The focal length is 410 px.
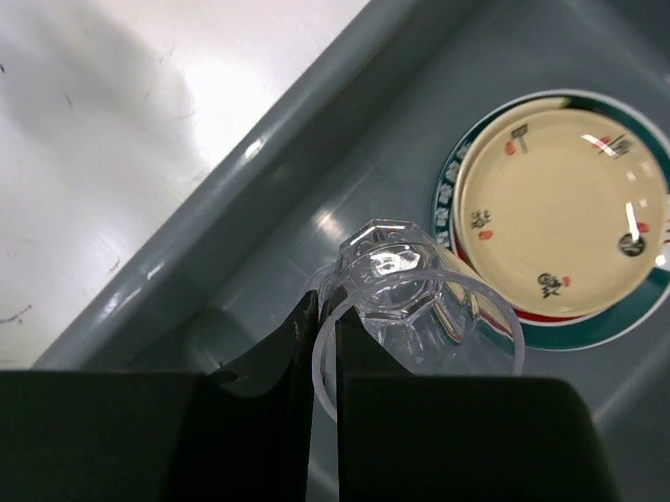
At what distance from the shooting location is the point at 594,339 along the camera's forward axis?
0.32 meters

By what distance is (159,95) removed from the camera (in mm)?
344

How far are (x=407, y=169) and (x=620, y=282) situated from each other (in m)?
0.18

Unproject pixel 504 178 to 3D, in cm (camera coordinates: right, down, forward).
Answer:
(12.2, -5.3, 31.3)

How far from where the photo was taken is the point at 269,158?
20.7 cm

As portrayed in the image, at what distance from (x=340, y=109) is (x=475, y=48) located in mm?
171

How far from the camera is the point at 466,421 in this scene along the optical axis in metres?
0.03

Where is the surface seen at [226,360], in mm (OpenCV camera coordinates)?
(-100, 96, 349)

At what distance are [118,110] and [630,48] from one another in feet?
1.40

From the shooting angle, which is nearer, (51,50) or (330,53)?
(330,53)

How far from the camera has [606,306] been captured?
0.985ft

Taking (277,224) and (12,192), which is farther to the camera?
(12,192)

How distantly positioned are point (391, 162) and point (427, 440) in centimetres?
32.5

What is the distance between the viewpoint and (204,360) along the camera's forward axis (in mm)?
347

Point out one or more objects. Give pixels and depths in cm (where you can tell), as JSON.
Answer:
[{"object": "tan-yellow plate", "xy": [560, 199], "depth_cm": 31.4}, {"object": "clear plastic cup", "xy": [419, 287]}, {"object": "green-rimmed plate", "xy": [449, 199], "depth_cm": 31.3}]

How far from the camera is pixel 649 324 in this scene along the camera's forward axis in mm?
345

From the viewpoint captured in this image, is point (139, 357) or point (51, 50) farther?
point (51, 50)

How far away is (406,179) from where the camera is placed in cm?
34.3
